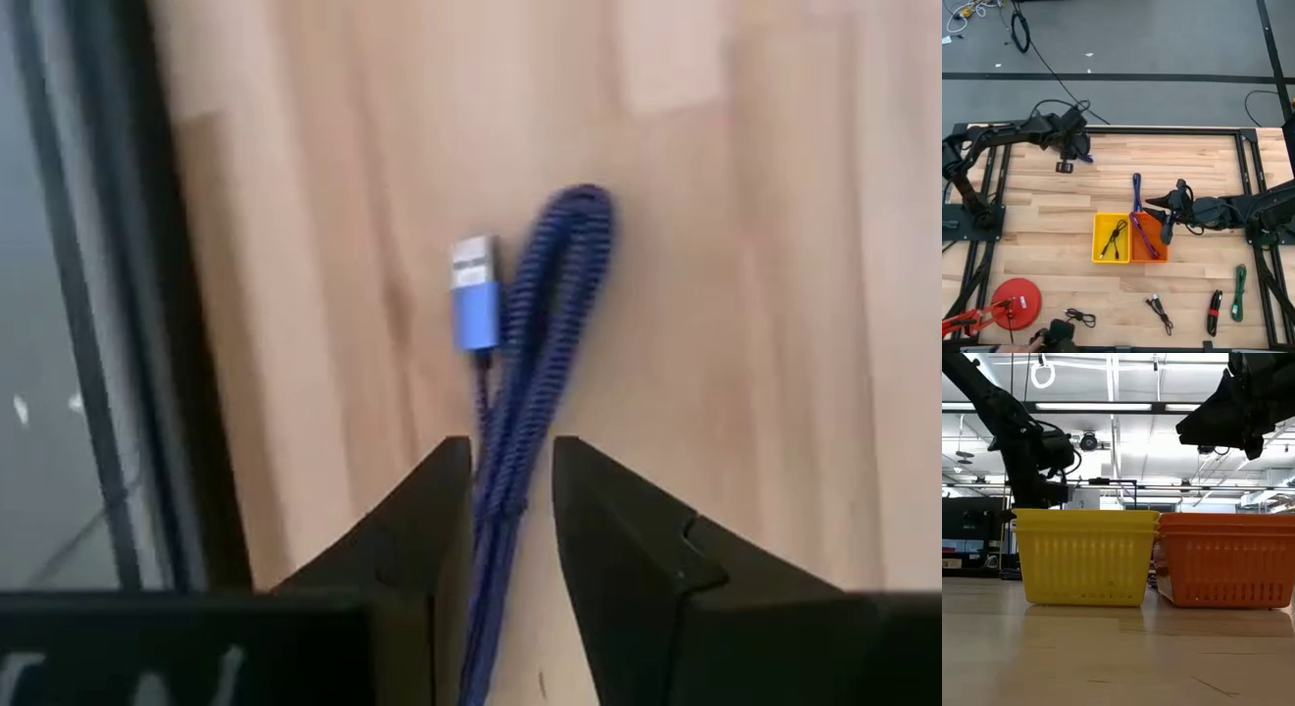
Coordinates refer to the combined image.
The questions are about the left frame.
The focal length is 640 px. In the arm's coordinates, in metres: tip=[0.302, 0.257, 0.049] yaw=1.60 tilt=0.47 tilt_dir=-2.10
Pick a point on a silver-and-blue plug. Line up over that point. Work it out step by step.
Silver-and-blue plug: pixel (474, 312)
Where the gripper would land: (585, 413)
Gap right in the image: about -0.024 m
Gap up in the image: about 0.025 m
Image right, in the arm's axes = (cos(yaw), sin(yaw)) = (cos(1.60), sin(1.60)) = (-0.029, 1.000)
Image up, in the arm's axes = (-sin(yaw), cos(yaw)) = (-1.000, -0.029)
Move = gap right * image right + gap up * image up = -0.024 * (-0.029, 1.000) + 0.025 * (-1.000, -0.029) = (-0.024, -0.025) m
New position = tip + move = (0.302, 0.257) + (-0.024, -0.025) = (0.278, 0.232) m
Distance to move = sqrt((-0.024)^2 + (-0.025)^2) = 0.035 m
Already lined up (within 0.02 m)? 0.035 >= 0.02, so no
